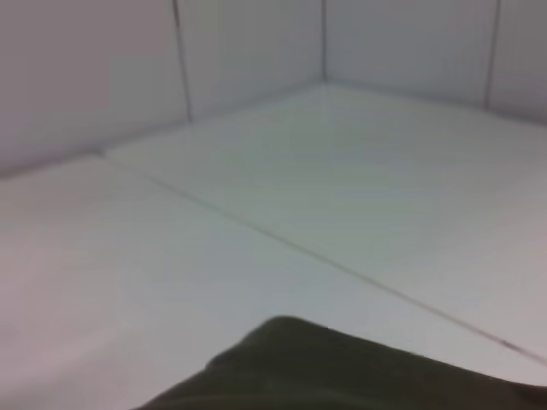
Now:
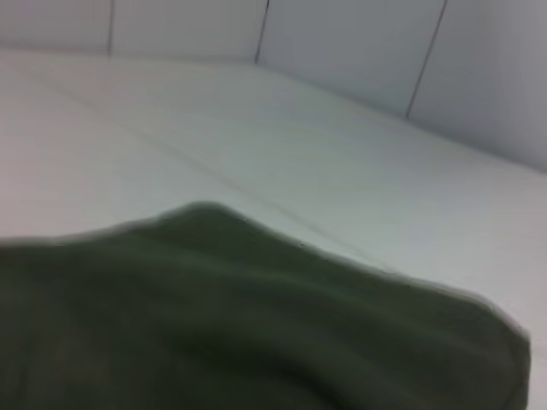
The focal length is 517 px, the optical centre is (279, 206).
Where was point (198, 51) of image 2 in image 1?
[268, 89]
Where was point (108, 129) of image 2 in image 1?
[203, 212]
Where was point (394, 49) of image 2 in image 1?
[458, 42]
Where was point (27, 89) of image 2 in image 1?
[132, 185]
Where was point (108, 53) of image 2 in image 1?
[190, 120]
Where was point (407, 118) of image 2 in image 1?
[487, 107]
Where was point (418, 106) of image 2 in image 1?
[495, 93]
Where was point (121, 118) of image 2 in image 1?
[211, 195]
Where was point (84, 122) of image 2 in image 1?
[182, 211]
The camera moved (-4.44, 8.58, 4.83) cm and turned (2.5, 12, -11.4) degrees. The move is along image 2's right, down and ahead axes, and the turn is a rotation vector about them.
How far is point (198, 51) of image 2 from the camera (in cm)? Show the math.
In image 1: (268, 89)
Lens distortion: small
Corrected for the turn = (268, 89) rotated by (-2.5, -12, 11.4) degrees = (181, 99)
Shift in y = 99 - 51 = 48 px
Pixels from centre = 99 - 206 = -107 px
Depth = (focal length · move down - pixels from centre · move ahead) / shift = (517 · 8.58 - (-107) · 4.83) / 48 = (4435.86 - (-516.81)) / 48 = 4952.67 / 48 = 103.2 cm
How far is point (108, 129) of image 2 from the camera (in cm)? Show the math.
In image 1: (203, 212)
Lens distortion: small
Corrected for the turn = (203, 212) rotated by (-2.5, -12, 11.4) degrees = (86, 208)
Shift in y = 208 - 129 = 79 px
Pixels from centre = 208 - 206 = 2 px
Depth = (focal length · move down - pixels from centre · move ahead) / shift = (517 · 8.58 - 2 · 4.83) / 79 = (4435.86 - 9.66) / 79 = 4426.2 / 79 = 56.0 cm
